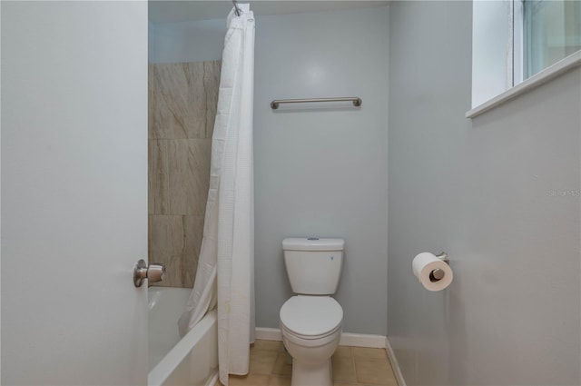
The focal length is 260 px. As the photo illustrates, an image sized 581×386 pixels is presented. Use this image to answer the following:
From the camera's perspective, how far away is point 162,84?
1.89 metres

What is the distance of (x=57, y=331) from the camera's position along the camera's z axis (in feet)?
1.47

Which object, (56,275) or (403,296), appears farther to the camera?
(403,296)

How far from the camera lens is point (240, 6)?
1.52m

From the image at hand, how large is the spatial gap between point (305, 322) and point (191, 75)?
178cm

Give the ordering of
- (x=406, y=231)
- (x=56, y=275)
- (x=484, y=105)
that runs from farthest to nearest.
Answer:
(x=406, y=231)
(x=484, y=105)
(x=56, y=275)

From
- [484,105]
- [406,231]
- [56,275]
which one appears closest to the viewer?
[56,275]

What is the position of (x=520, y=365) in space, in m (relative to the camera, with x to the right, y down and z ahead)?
(0.49, 0.37, 0.55)

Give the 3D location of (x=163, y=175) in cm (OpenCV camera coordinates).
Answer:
(-92, -13, 189)

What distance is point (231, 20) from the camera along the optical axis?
4.92 ft

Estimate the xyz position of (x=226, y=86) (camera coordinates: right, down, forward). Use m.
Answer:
(-0.36, -0.60, 1.46)

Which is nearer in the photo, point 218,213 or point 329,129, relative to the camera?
point 218,213

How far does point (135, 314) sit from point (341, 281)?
4.75ft

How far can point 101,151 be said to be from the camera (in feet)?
1.75

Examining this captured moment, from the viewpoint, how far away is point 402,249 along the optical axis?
1441 mm

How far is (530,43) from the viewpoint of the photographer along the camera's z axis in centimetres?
70

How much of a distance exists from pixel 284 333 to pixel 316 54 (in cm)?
178

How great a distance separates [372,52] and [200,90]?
125cm

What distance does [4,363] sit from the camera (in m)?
0.37

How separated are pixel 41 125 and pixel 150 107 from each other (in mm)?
1670

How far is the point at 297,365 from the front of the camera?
1369 millimetres

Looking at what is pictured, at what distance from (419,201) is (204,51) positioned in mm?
1809
